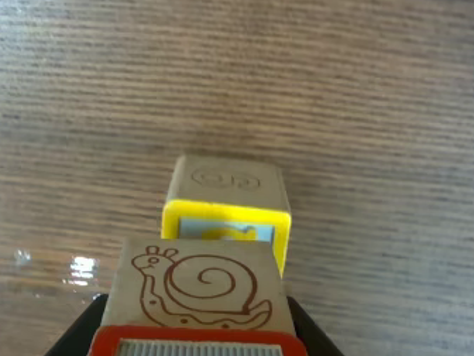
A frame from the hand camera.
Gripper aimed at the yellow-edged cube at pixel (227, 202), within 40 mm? yes
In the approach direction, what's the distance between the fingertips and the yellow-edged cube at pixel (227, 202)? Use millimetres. 24 mm
